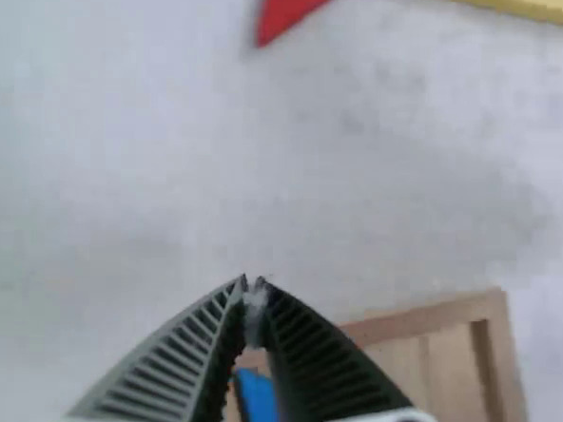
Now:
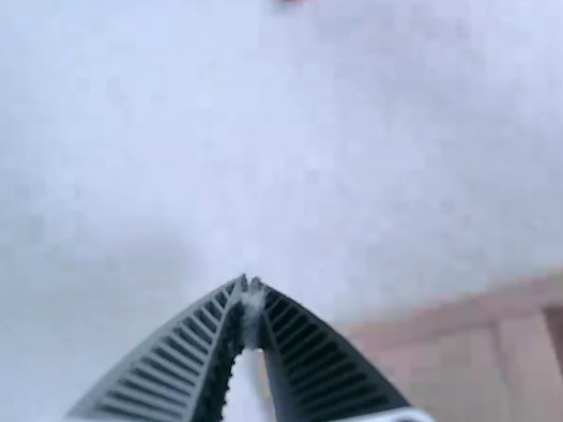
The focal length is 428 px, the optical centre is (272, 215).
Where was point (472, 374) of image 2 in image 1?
[401, 378]
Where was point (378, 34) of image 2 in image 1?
[337, 81]
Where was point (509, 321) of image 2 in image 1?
[435, 335]
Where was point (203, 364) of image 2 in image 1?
on the gripper
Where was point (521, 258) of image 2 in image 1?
[448, 282]
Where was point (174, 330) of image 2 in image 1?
on the gripper
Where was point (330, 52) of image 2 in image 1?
[294, 95]
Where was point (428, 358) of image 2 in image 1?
hidden
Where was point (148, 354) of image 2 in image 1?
on the gripper
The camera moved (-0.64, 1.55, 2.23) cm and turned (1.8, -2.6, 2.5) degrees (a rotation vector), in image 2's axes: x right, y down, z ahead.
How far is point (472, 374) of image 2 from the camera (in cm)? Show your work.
Same point in image 1: (401, 378)
Lens distortion: small
Corrected for the turn = (401, 378) rotated by (-1.8, 2.6, -2.5) degrees = (432, 390)
Disparity in x = 432 − 472 = -40 px
Pixels from centre = 432 − 272 = 160 px
Depth = (focal length × move right − pixels from centre × move ahead) / disparity = (428 × (-0.64) − 160 × 2.23) / (-40) = (-273.92 − 356.8) / (-40) = -630.72 / (-40) = 15.8 cm
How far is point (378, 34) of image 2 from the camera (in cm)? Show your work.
Same point in image 1: (337, 81)
Lens distortion: small
Corrected for the turn = (337, 81) rotated by (-1.8, 2.6, -2.5) degrees = (351, 92)
Disparity in y = 92 − 34 = 58 px
Pixels from centre = 92 − 215 = -123 px
Depth = (focal length × move down − pixels from centre × move ahead) / disparity = (428 × 1.55 − (-123) × 2.23) / 58 = (663.4 − (-274.29)) / 58 = 937.69 / 58 = 16.2 cm
